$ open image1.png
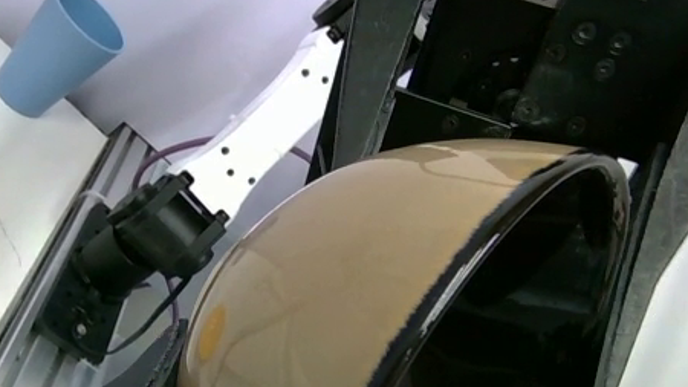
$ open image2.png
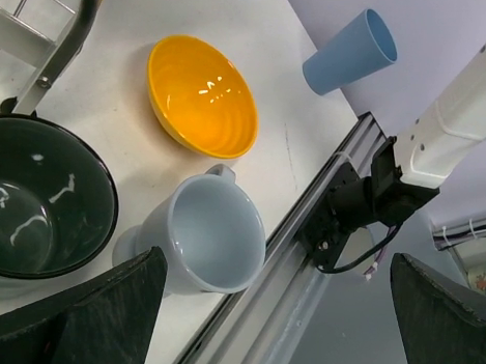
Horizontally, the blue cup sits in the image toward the right.
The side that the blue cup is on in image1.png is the left.
